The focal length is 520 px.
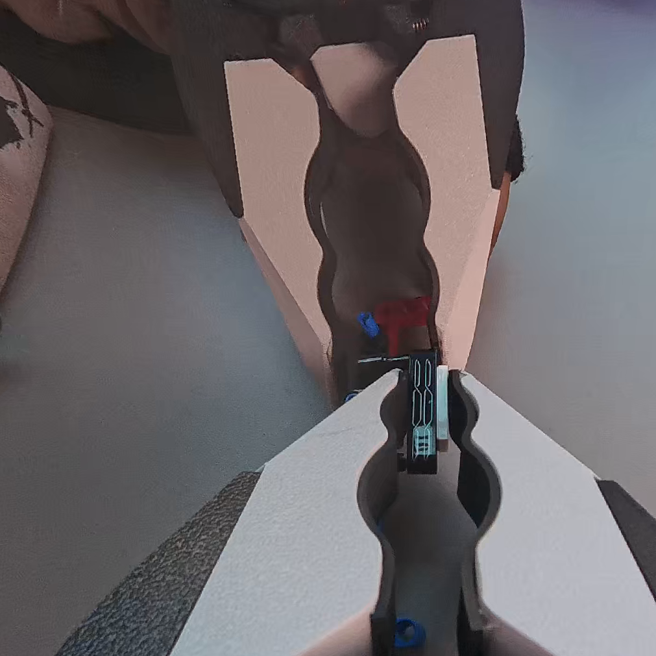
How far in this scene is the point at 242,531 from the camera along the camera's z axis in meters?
0.083

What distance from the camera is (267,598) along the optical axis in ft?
0.228

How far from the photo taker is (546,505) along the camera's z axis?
0.079 m

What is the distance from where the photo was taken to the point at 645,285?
0.629ft

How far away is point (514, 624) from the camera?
0.059m

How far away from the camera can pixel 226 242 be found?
0.251 metres

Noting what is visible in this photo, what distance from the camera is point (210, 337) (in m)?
0.219
